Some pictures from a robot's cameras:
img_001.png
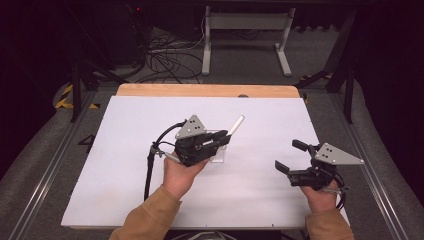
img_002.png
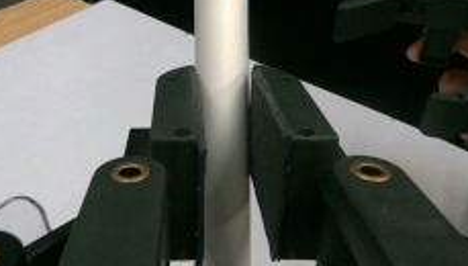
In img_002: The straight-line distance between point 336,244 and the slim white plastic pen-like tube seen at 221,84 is 40 millimeters.
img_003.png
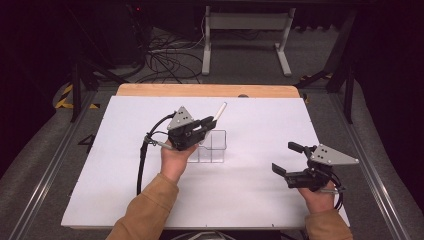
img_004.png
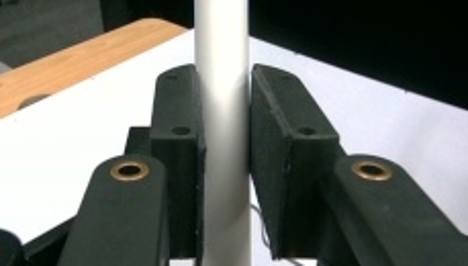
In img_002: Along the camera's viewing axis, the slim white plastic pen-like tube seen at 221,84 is 96 millimeters out.
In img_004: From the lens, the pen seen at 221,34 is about 95 millimeters away.
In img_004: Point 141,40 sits 552 millimeters from the camera.
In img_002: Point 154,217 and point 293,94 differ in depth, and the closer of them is point 154,217.
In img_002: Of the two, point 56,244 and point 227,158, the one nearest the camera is point 56,244.
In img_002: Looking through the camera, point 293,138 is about 77 millimeters away.
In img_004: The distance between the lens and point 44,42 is 1909 millimeters.
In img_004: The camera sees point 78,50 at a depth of 515 millimeters.
